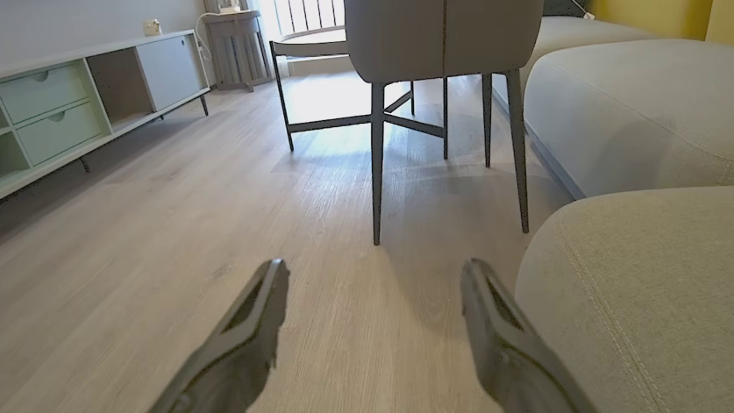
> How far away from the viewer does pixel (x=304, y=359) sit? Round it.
0.8 m.
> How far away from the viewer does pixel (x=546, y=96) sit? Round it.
1.3 m.
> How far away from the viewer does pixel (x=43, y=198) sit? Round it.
1.9 m.
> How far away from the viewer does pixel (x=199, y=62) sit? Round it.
2.8 m.
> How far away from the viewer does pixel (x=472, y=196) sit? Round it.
1.3 m.
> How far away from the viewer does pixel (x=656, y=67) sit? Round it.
1.0 m.
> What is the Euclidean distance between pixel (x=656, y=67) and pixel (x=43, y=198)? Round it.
2.3 m.
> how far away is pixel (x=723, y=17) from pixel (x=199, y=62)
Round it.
2.7 m.
